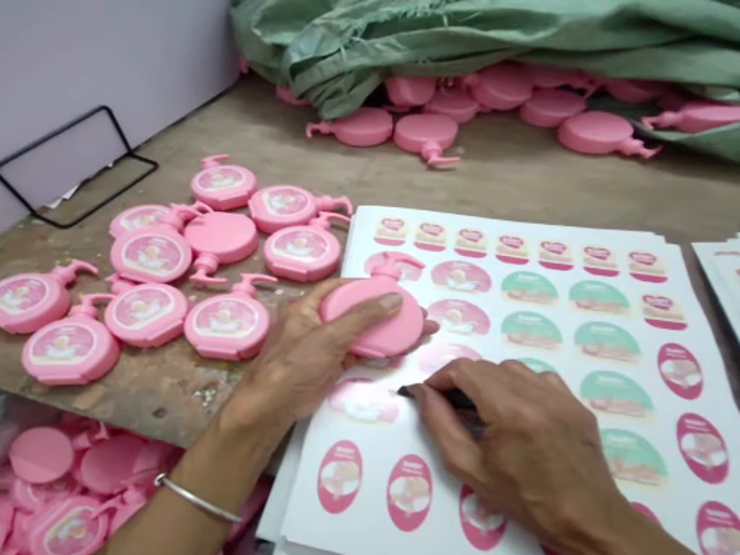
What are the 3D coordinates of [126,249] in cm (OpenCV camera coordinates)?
(-19.9, -3.1, 34.8)

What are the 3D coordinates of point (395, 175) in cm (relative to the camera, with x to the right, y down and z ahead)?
(2.5, -14.6, 50.5)

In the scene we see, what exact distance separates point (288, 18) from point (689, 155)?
468mm

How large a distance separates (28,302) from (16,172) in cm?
17.2

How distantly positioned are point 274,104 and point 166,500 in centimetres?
55.9

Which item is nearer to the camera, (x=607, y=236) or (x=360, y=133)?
(x=607, y=236)

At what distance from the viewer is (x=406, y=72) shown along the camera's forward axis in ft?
1.589

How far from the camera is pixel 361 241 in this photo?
1.311 feet

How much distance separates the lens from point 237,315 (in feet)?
1.113

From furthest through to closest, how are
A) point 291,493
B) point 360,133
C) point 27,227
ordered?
point 360,133 > point 27,227 > point 291,493

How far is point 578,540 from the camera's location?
0.803 ft

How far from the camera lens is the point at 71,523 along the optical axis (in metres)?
0.383

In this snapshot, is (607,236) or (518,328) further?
(607,236)

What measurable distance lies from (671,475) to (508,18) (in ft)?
1.532

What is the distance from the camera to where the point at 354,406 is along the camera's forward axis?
30.7 centimetres

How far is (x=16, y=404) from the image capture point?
40.1 cm

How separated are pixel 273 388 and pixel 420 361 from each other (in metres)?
0.123

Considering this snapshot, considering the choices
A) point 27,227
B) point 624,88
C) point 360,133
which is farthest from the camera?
point 624,88

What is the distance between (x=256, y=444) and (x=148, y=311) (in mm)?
163

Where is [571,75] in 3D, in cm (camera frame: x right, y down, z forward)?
(22.5, -30.7, 57.3)

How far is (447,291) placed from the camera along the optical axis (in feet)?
1.236

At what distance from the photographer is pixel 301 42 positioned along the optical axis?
438 millimetres
